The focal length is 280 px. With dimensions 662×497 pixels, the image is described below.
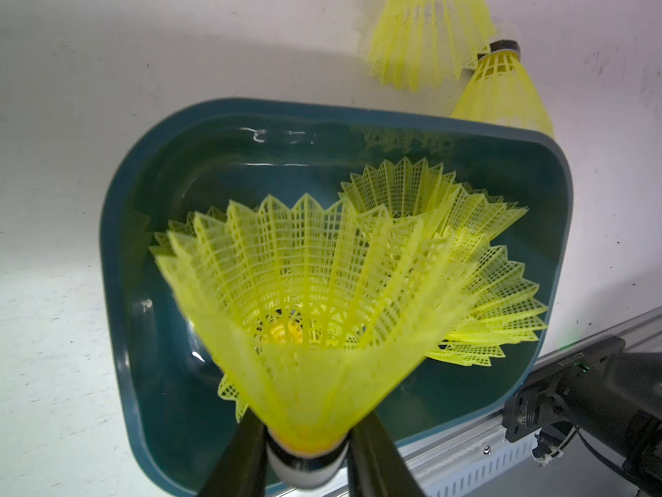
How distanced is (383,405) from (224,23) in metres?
0.23

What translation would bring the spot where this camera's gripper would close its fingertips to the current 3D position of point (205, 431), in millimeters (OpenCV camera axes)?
(-59, 40, 46)

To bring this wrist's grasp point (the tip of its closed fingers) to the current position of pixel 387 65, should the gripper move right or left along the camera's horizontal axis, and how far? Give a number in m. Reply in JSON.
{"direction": "right", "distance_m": 0.042}

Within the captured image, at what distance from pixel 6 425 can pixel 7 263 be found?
0.08 m

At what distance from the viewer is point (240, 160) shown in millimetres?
149

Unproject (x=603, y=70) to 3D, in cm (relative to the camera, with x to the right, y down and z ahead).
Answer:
(24.0, -14.8, 26.3)

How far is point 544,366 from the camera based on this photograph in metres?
0.34

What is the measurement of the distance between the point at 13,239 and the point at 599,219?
1.551 ft

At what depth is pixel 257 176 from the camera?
156 millimetres

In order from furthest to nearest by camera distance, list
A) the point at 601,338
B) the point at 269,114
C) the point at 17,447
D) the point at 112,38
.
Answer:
the point at 601,338 → the point at 17,447 → the point at 112,38 → the point at 269,114

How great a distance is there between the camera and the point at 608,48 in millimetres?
259

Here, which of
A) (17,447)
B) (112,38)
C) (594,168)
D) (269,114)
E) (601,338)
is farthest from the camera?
(601,338)

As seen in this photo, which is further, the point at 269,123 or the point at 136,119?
the point at 136,119

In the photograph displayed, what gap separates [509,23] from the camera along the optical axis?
20.9cm

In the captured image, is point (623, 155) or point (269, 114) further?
point (623, 155)

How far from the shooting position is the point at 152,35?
124 millimetres

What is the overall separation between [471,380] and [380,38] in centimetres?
22.0

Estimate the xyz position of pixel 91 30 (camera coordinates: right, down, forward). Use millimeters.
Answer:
(-107, -92, 115)

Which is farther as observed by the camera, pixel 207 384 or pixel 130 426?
pixel 207 384

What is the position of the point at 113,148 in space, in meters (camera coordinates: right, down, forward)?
(-0.107, -0.046, 0.128)

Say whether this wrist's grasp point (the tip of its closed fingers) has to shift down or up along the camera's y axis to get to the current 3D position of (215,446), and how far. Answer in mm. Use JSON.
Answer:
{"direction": "down", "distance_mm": 44}

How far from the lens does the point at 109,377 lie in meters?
0.15

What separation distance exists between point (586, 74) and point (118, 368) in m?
0.38

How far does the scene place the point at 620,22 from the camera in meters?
0.26

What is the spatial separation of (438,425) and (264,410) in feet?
0.48

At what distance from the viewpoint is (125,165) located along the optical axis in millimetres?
83

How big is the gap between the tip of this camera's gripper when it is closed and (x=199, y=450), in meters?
0.08
